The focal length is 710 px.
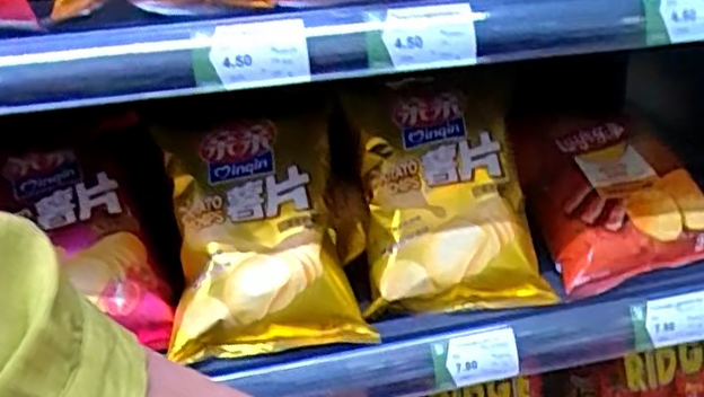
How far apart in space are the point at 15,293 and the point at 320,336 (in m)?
0.378

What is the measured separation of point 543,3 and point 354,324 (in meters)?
0.284

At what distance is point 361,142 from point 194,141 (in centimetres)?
14.2

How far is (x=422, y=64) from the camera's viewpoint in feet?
1.485

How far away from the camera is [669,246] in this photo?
2.006 ft

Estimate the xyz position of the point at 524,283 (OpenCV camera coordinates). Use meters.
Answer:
(0.145, 0.072, 0.599)

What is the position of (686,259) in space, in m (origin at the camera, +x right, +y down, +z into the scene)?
(0.289, 0.053, 0.616)

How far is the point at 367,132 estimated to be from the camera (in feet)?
2.026

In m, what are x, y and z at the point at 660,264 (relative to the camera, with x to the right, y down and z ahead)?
(0.264, 0.056, 0.610)

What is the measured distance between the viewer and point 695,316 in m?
0.601

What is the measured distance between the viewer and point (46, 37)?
0.445m

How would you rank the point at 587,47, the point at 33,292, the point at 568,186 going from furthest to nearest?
the point at 568,186
the point at 587,47
the point at 33,292

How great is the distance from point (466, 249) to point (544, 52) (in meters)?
0.178

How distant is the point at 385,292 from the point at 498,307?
0.100 metres

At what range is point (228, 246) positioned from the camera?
56.2cm

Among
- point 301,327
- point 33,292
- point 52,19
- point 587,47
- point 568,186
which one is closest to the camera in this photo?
point 33,292

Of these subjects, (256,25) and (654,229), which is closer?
(256,25)

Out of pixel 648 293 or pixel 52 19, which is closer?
pixel 52 19

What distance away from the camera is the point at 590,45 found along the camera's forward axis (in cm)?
48.5

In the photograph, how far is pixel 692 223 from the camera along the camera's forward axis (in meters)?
0.614

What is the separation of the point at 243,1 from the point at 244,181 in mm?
172

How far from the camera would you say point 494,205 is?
0.588 meters

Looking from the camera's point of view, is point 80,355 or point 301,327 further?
point 301,327
